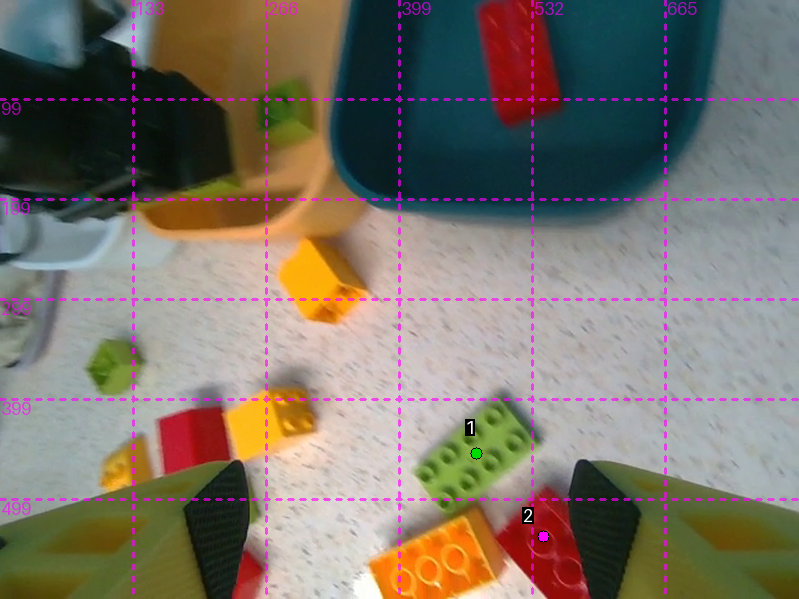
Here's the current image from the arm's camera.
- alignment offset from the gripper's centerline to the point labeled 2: right: 6.3 cm, down: 11.9 cm
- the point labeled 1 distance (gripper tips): 16.6 cm
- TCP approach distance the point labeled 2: 8.2 cm
